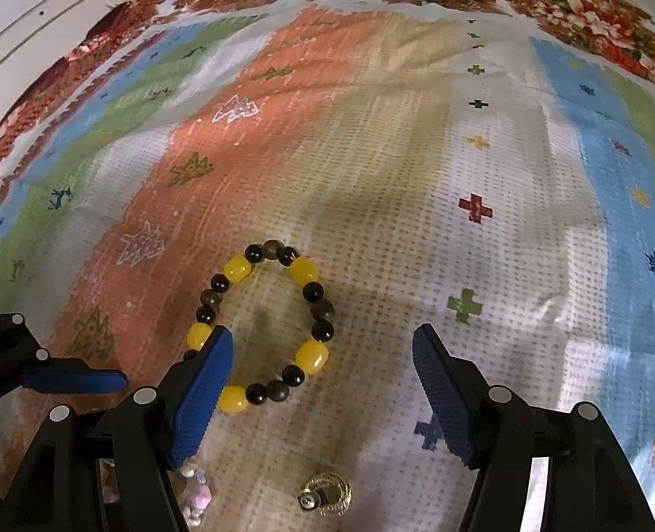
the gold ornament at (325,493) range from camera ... 10.8 cm
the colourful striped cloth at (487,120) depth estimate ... 19.8 cm
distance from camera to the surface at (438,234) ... 15.7 cm
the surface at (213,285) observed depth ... 15.7 cm
